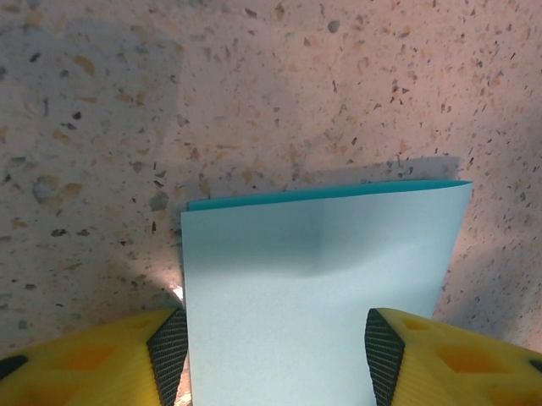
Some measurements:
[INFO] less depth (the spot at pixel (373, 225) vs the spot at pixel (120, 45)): The spot at pixel (120, 45)
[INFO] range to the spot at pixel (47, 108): 7cm
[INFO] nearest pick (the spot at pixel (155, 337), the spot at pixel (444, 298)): The spot at pixel (155, 337)
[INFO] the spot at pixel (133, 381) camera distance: 6cm
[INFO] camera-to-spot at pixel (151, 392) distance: 7cm
